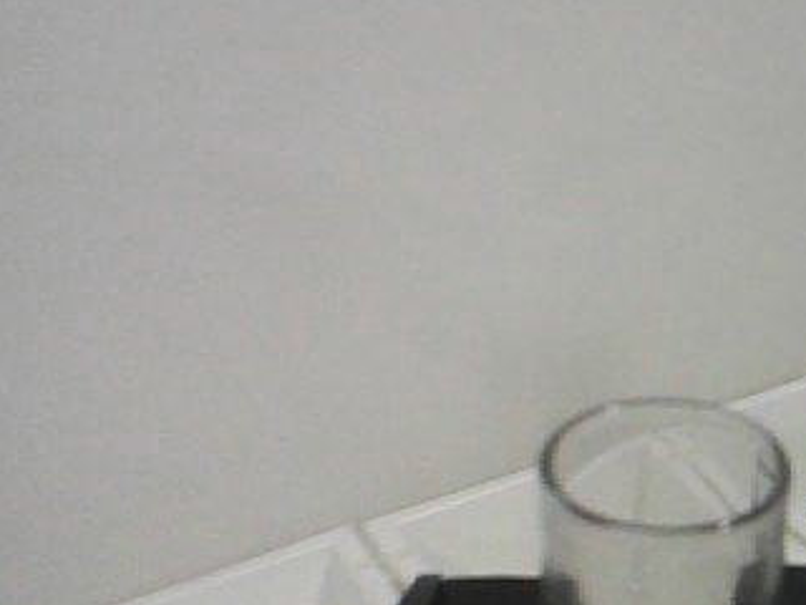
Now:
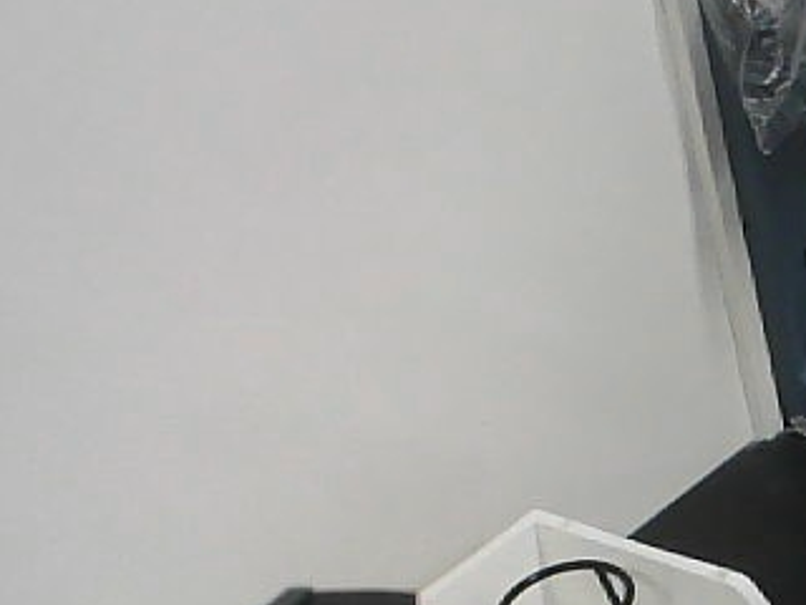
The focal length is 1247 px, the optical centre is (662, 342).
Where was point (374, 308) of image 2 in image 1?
[762, 67]
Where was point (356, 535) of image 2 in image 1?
[672, 319]
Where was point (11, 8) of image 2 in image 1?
out of view
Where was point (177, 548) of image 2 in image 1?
[494, 266]
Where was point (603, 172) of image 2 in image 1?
out of view
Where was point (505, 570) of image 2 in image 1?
out of view
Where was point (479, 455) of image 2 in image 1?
out of view
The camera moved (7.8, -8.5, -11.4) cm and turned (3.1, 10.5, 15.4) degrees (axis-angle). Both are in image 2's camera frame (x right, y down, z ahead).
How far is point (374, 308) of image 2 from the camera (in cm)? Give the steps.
Same point in image 1: (762, 67)
Lens distortion: small
Without the rotation = (762, 67) rotated by (-3.1, -10.5, -15.4) degrees = (468, 149)
Disparity in y = 149 - 308 = -159 px
Pixels from centre = 149 - 342 = -193 px
Depth = (focal length * move down - pixels from centre * move ahead) / disparity = (1247 * (-8.5) - (-193) * (-11.4)) / (-159) = (-10599.5 - 2200.2) / (-159) = -12799.7 / (-159) = 80.5 cm
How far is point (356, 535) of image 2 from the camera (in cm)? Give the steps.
Same point in image 1: (672, 319)
Lens distortion: small
Without the rotation = (672, 319) rotated by (-3.1, -10.5, -15.4) degrees = (446, 415)
Disparity in y = 415 - 535 = -120 px
Pixels from centre = 415 - 342 = 73 px
Depth = (focal length * move down - pixels from centre * move ahead) / disparity = (1247 * (-8.5) - 73 * (-11.4)) / (-120) = (-10599.5 - (-832.2)) / (-120) = -9767.3 / (-120) = 81.4 cm
